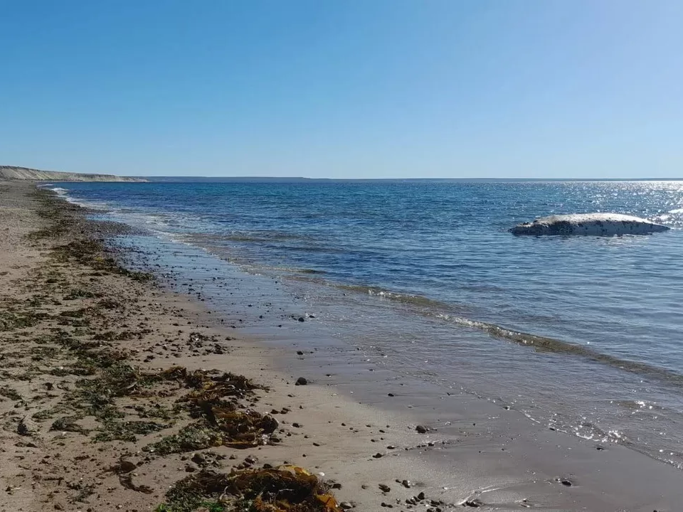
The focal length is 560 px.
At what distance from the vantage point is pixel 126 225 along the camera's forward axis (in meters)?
27.0

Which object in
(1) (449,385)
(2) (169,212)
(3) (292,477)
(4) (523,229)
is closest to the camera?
(3) (292,477)

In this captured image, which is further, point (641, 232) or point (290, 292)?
point (641, 232)

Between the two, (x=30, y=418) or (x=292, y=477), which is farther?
(x=30, y=418)

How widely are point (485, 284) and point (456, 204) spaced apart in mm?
48148

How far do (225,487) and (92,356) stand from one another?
3.48m

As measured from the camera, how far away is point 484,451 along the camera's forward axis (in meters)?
4.94

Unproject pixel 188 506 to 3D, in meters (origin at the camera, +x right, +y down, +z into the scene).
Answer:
(-1.02, 1.67, 3.65)

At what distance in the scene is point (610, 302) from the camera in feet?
38.0

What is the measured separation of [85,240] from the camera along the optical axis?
18.5 m

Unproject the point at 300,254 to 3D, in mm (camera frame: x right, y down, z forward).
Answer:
(-1401, -34, 18823)

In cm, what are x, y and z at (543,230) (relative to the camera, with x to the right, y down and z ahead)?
(968, -124, 2743)

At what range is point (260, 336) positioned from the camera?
833cm

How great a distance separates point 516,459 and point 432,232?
76.0ft

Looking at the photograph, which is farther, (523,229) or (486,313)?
(523,229)

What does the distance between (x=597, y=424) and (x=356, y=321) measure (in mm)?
4639

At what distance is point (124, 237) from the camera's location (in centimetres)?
2137

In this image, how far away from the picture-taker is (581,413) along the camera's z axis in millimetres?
5885

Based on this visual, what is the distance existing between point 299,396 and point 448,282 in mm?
8323

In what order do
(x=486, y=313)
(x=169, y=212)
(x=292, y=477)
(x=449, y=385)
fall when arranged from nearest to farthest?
(x=292, y=477)
(x=449, y=385)
(x=486, y=313)
(x=169, y=212)

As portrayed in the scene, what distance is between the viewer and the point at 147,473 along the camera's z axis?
4.05m

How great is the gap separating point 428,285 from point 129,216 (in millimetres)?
26164

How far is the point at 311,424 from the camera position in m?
5.26
